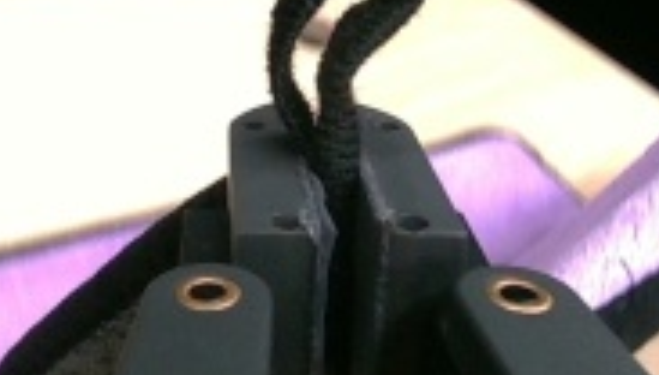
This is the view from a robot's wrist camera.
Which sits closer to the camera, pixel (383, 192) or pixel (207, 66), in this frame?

Pixel (383, 192).

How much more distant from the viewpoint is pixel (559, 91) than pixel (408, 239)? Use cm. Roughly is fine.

50cm.

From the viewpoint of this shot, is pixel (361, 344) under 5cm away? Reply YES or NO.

NO.

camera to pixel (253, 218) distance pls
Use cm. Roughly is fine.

8cm.

